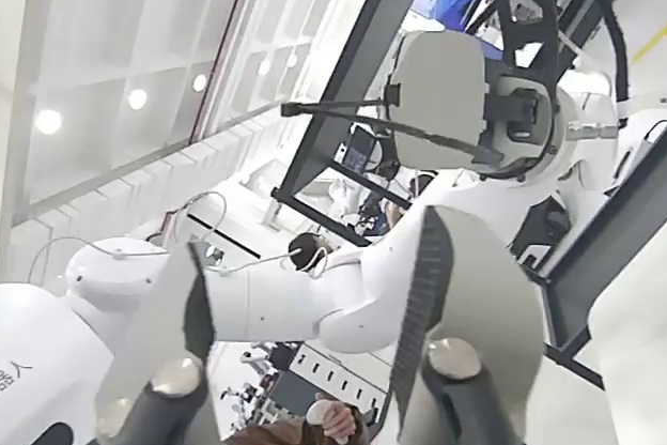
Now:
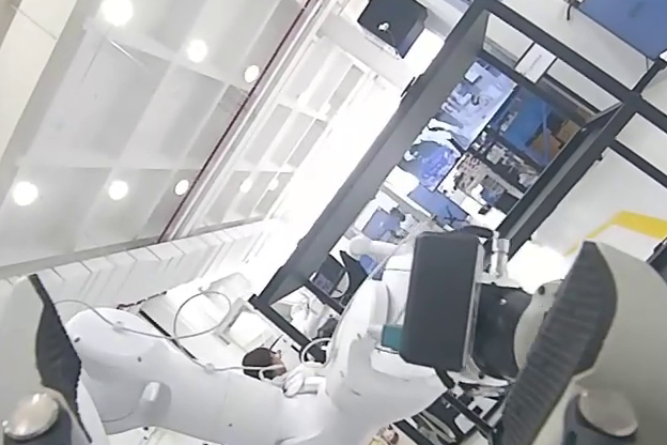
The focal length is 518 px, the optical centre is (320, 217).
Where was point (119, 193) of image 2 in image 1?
[139, 101]
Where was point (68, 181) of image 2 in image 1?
[87, 99]
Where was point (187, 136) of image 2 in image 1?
[196, 25]
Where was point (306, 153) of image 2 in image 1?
[320, 18]
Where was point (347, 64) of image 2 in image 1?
out of view
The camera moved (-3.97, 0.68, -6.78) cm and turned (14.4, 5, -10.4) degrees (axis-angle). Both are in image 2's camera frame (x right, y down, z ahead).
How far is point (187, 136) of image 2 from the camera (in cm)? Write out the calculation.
In image 1: (196, 25)
Lens distortion: small
Corrected for the turn = (196, 25) rotated by (-14.4, -5, 10.4) degrees = (181, 138)
Parallax in x = 181 - 187 = -6 px, too small to triangulate
Depth ~ 500.0 cm
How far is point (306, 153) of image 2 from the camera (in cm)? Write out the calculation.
In image 1: (320, 18)
Lens distortion: small
Corrected for the turn = (320, 18) rotated by (-14.4, -5, 10.4) degrees = (299, 155)
Parallax in x = 299 - 306 = -7 px, too small to triangulate
Depth ~ 568.9 cm
